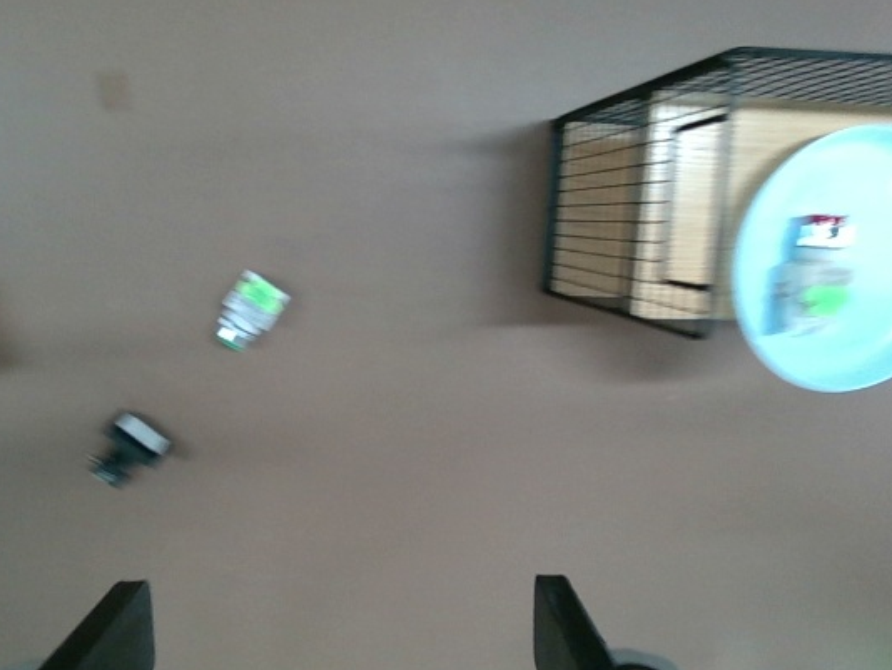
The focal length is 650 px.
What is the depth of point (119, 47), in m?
0.518
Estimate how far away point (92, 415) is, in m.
0.572
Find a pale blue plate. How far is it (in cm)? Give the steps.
Pixel: (856, 172)
Edge pixels: (825, 137), (825, 390)
Span in the image = 390 - 137 = 253 px
Actual span ≈ 17.6 cm
Depth = focal length × actual span / span in the image = 650 × 17.6 / 253 = 45.2 cm
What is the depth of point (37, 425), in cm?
56.7
